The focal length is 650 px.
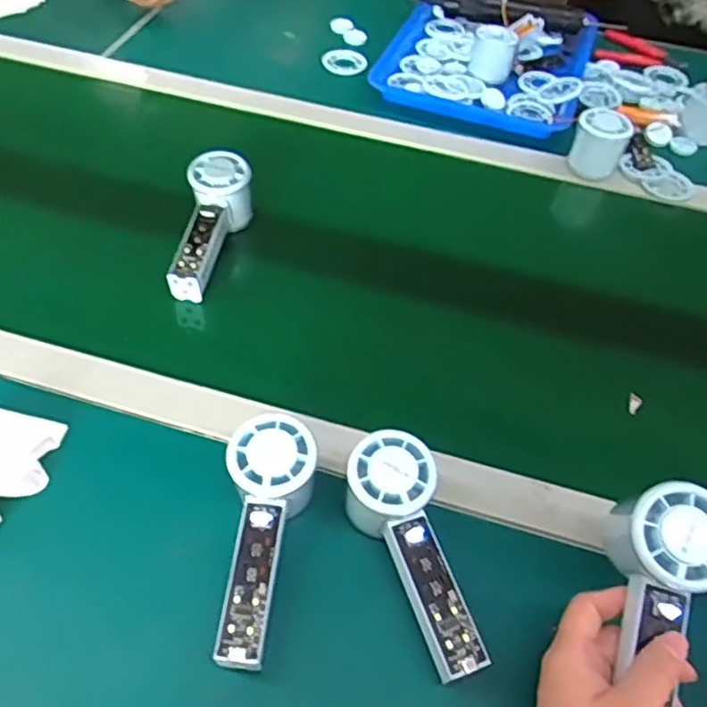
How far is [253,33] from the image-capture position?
3.091ft

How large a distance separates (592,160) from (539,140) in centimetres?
6.5

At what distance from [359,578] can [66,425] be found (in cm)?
24.8

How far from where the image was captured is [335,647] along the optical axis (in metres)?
0.417

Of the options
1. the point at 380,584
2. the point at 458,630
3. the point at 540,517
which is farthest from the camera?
the point at 540,517

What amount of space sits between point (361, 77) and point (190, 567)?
0.676 metres

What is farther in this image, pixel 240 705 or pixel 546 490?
pixel 546 490

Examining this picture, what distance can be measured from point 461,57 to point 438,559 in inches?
27.79

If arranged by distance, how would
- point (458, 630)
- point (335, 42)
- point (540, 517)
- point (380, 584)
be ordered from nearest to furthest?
point (458, 630)
point (380, 584)
point (540, 517)
point (335, 42)

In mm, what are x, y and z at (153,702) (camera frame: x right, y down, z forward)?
(-119, 208, 388)

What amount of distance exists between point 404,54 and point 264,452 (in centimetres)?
68.0

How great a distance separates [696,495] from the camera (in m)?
0.371

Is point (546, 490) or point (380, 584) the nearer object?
point (380, 584)

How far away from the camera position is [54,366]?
52.4cm

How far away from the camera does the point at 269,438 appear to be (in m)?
0.430

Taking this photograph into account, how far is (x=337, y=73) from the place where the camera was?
34.49 inches

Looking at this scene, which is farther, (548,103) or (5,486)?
(548,103)

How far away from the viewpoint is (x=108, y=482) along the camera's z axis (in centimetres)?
47.0

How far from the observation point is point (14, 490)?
452 millimetres

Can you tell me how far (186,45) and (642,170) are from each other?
653mm

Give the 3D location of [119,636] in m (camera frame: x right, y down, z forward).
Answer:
(-0.145, 0.175, 0.404)

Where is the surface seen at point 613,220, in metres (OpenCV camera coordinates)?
(0.324, -0.165, 0.810)

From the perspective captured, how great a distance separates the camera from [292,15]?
955 mm
